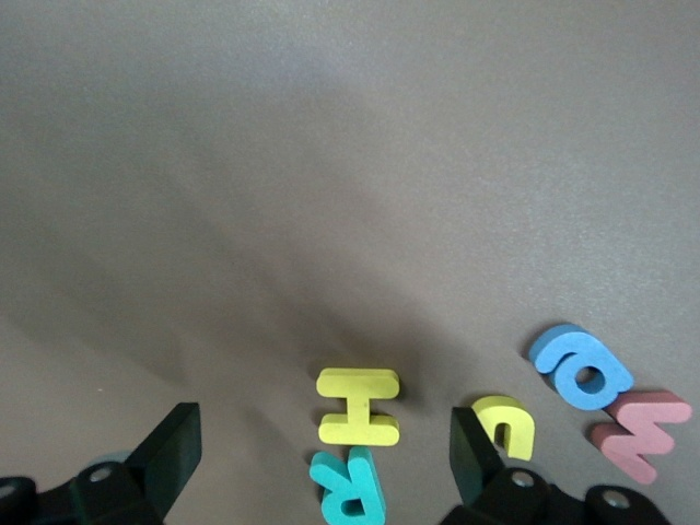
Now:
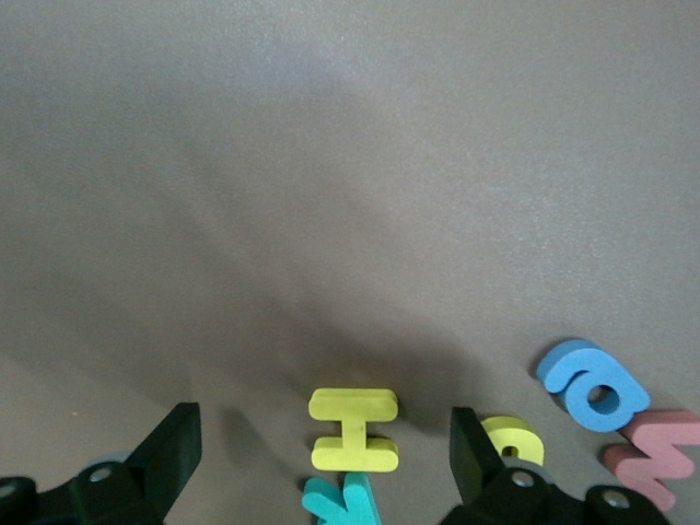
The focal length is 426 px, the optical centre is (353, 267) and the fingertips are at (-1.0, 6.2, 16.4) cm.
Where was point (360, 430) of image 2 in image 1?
[364, 407]
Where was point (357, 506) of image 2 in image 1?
[360, 478]
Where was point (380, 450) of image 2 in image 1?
[382, 425]
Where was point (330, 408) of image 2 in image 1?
[337, 386]
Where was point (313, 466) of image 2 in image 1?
[320, 440]
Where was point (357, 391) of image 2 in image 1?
[361, 370]
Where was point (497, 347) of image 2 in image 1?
[491, 330]
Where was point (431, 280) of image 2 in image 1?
[431, 268]
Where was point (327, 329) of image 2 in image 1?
[333, 313]
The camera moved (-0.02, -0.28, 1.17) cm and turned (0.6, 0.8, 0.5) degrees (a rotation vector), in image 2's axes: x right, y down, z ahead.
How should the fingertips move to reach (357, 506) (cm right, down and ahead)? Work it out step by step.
Same point in image 1: (360, 478)
Lens distortion: small, but the shift is too small to rely on once the turn is undone
Estimated depth ≈ 15.6 cm
Right of the camera ≈ 0.1 cm
Down from the camera ≈ 8.9 cm
Offset = (right, down, depth) − fingertips = (0.1, 8.9, 15.6) − (-1.0, 6.2, 16.4) = (1.1, 2.7, -0.8) cm
Between the fingers? no
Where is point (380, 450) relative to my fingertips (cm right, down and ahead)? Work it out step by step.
Same point in image 1: (382, 425)
Lens distortion: small
With the camera's turn undone = (382, 425) rotated by (-0.6, -0.8, -0.5) degrees = (378, 430)
Parallax in y = 430 − 450 = -20 px
Pixels from centre = 430 − 267 = 163 px
Depth = (focal length × move down − pixels from centre × move ahead) / parallax = (426 × (-0.28) − 163 × 1.17) / (-20) = (-119.28 − 190.71) / (-20) = -309.99 / (-20) = 15.5 cm
Right of the camera = (x − centre x) × depth / focal length = (380 − 353) × 15.5 / 426 = 1.0 cm
Down from the camera = (y − centre y) × depth / focal length = (450 − 267) × 15.5 / 426 = 6.7 cm
Offset = (right, down, depth) − fingertips = (1.0, 6.7, 15.5) − (-1.0, 6.2, 16.4) = (2.0, 0.5, -0.9) cm
Between the fingers? maybe
